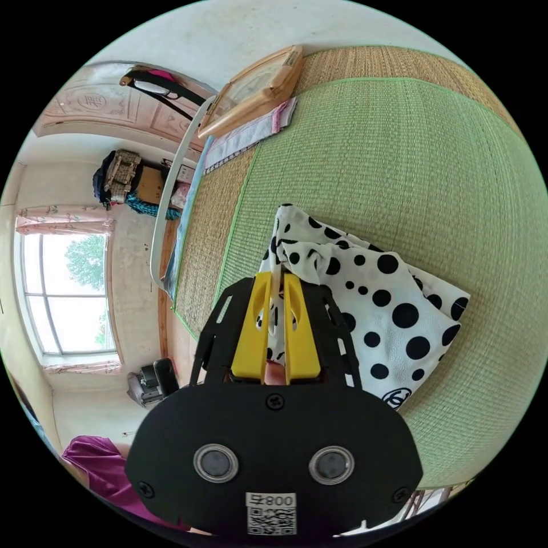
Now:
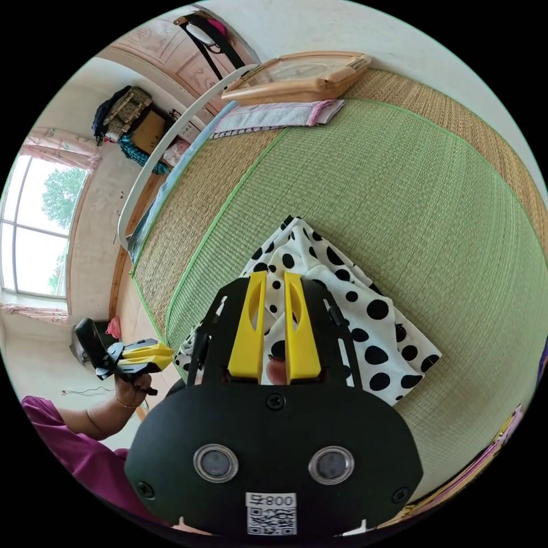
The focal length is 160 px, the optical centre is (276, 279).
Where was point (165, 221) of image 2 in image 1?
[189, 255]
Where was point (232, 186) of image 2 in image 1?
[233, 208]
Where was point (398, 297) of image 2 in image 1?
[402, 249]
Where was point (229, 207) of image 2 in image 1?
[236, 226]
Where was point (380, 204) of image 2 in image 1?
[355, 172]
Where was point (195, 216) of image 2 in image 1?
[212, 242]
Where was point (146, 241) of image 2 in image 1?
[179, 277]
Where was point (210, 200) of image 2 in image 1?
[220, 225]
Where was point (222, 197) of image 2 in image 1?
[228, 220]
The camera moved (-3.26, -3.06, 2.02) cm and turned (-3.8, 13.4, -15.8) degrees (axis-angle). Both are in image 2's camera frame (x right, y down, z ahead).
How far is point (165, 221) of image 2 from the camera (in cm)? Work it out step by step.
Match in image 1: (189, 255)
Lens distortion: too large to triangulate
Depth by eye ≈ 37.0 cm
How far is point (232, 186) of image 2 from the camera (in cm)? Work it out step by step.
Match in image 1: (233, 208)
Lens distortion: too large to triangulate
Depth by eye ≈ 27.9 cm
